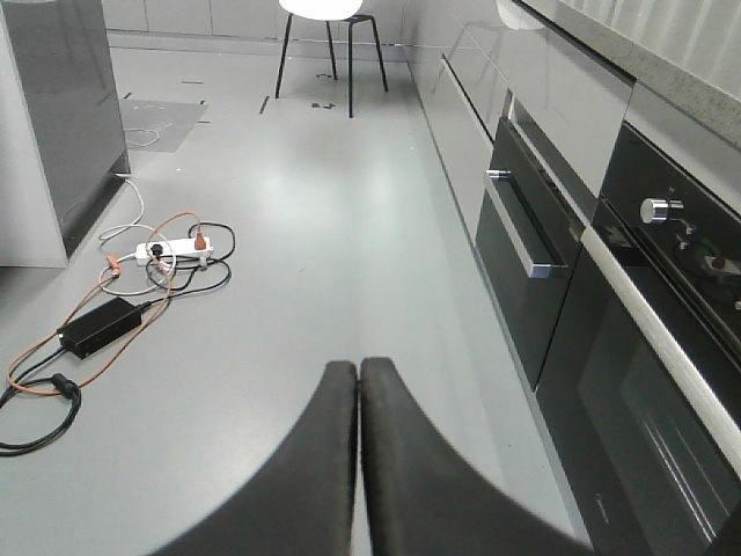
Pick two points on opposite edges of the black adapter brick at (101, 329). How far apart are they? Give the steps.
True span: about 9.7 cm
Opposite edges: (90, 310), (109, 342)
Span in pixels = sqrt((109 - 90)^2 + (342 - 310)^2) = 37 px
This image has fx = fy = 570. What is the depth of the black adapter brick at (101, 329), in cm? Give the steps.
Depth = focal length * true span / span in pixels = 570 * 9.7 / 37 = 149.4 cm
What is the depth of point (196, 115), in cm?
278.9
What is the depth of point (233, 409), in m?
1.27
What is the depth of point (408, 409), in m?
0.09
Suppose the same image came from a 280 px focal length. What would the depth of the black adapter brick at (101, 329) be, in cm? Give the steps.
Depth = focal length * true span / span in pixels = 280 * 9.7 / 37 = 73.4 cm
